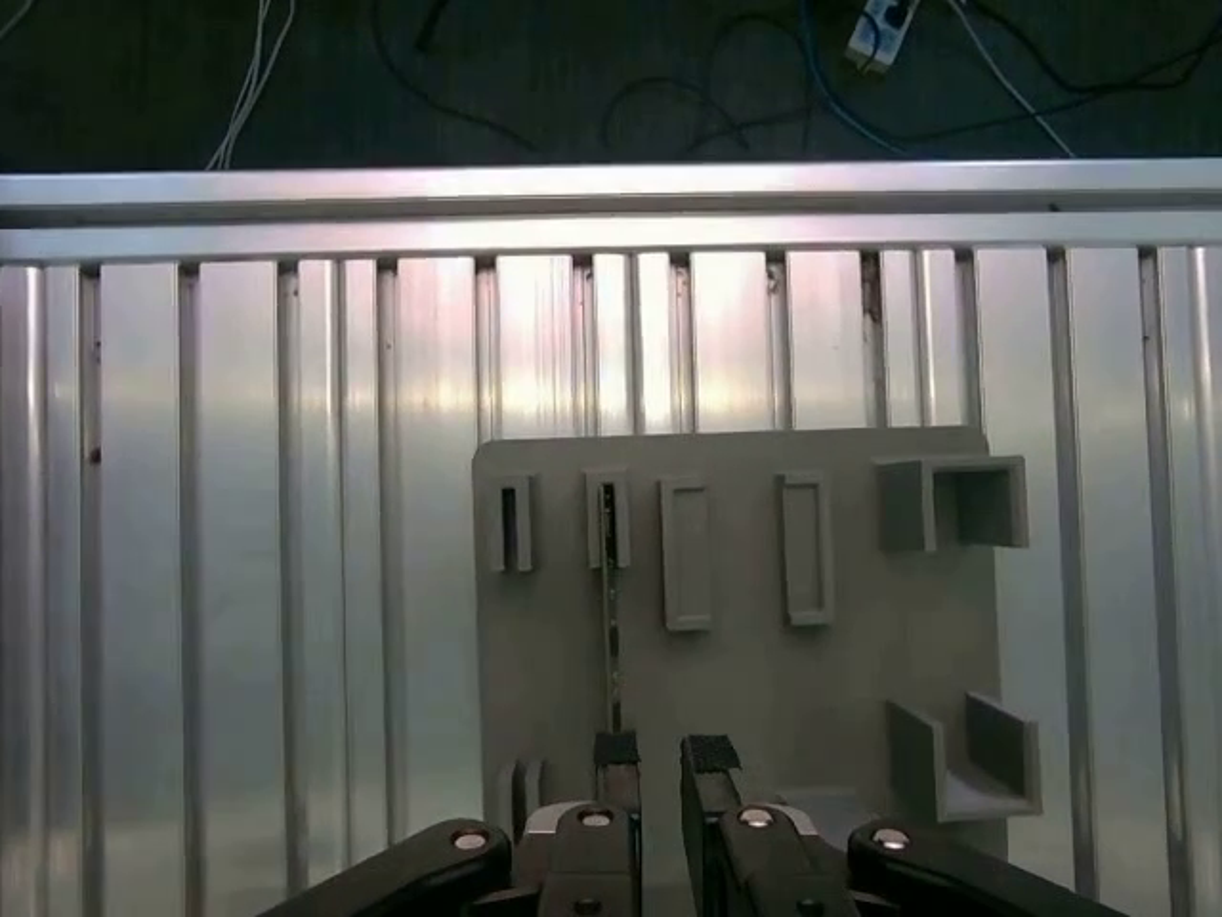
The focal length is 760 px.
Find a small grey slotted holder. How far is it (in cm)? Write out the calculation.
Pixel: (808, 602)
Opposite edges: (482, 668), (995, 647)
Size in the image = √((995 - 482)² + (668 - 647)²) = 513 px
True size ≈ 20.4 cm
Distance from the camera = focal length · true size / size in the image = 760 · 20.4 / 513 = 30.2 cm
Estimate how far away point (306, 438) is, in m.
0.30
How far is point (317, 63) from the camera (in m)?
1.14
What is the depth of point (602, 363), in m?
0.31
